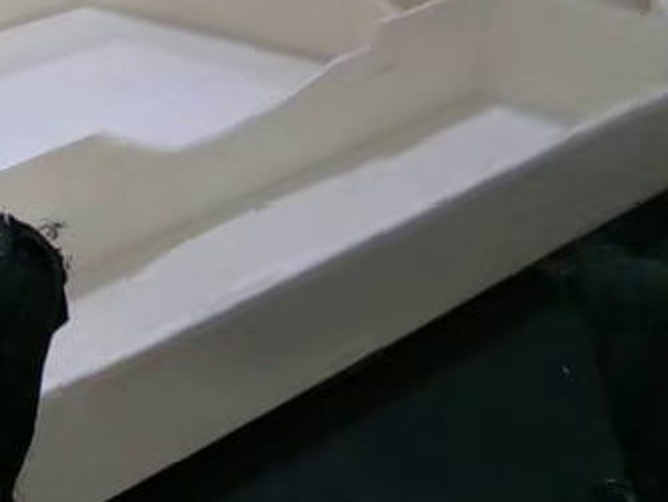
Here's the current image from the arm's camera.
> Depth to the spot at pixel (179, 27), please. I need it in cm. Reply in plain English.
Depth: 22.7 cm.
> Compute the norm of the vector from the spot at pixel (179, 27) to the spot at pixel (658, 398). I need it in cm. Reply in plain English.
Straight line: 17.7 cm.
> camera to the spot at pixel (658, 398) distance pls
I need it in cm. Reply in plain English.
8.7 cm from the camera.
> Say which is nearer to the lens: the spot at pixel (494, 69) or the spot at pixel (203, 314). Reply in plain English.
the spot at pixel (203, 314)
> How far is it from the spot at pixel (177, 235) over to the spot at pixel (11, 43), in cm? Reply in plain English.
I get 9.9 cm.
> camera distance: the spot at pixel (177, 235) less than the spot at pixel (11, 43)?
Yes.
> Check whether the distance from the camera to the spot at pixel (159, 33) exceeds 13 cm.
Yes.
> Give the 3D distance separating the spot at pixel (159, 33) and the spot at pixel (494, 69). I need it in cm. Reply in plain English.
roughly 9.4 cm
